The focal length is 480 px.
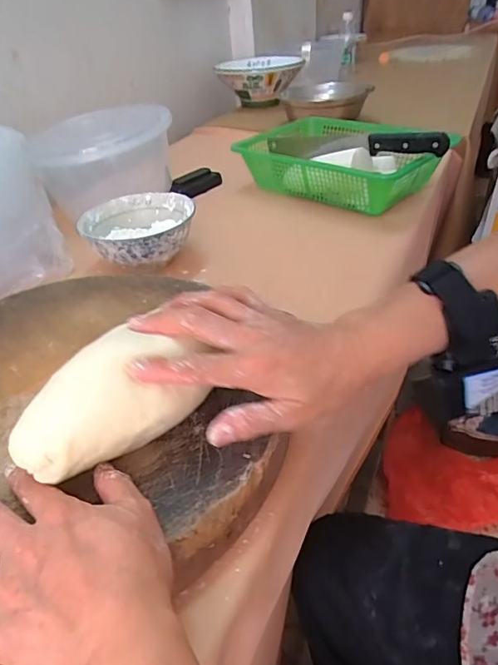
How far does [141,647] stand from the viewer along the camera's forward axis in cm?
19.8

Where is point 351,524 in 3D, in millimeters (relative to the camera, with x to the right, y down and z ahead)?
(118, 222, 547)

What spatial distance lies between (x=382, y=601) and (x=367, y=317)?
1.003ft

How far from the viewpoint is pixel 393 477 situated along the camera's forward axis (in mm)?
1148

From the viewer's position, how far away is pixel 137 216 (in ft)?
2.17

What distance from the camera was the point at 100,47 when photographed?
1.20 m

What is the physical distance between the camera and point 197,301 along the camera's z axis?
1.072 feet

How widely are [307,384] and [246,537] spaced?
0.11m

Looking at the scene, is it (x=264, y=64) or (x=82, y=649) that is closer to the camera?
(x=82, y=649)

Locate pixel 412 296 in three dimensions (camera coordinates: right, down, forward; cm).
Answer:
(11.1, -2.4, 32.2)

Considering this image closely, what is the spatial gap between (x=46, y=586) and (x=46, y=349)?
0.790 feet

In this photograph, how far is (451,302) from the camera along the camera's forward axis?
1.020ft

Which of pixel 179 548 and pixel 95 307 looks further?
pixel 95 307

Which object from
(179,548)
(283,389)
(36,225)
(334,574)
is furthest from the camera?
(36,225)

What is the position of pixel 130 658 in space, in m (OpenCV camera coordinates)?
(-0.049, 0.135, 0.196)

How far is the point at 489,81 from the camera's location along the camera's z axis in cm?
180.1

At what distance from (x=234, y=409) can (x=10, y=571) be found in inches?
5.64

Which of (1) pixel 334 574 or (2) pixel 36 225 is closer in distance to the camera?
(1) pixel 334 574

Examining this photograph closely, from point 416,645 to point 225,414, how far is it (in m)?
0.31

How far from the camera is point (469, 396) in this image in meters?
0.33

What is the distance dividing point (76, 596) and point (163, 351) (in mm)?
140

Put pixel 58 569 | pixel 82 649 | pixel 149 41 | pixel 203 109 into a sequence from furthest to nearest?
pixel 203 109, pixel 149 41, pixel 58 569, pixel 82 649

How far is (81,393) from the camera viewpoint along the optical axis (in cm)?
28.0
